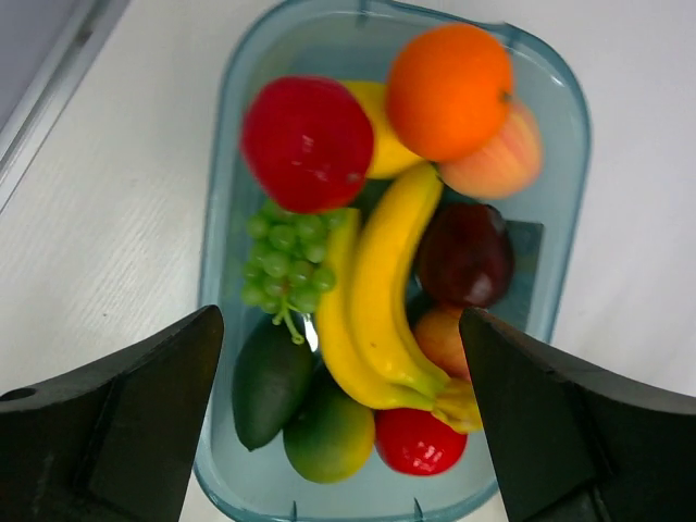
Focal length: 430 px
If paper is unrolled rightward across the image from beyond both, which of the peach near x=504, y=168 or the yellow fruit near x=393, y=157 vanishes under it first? The yellow fruit
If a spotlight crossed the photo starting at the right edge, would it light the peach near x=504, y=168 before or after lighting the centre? Before
